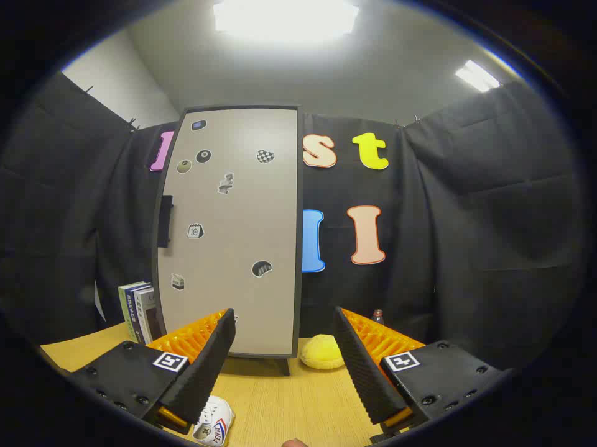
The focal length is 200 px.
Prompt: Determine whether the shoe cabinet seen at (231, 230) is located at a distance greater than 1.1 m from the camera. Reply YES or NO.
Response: NO

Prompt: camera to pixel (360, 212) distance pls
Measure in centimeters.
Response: approx. 96.7 cm

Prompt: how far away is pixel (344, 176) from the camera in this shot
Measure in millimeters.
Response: approx. 1005 mm

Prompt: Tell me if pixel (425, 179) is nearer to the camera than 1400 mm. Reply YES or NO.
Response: YES

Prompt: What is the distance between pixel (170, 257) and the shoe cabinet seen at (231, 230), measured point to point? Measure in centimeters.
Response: approx. 18.7 cm

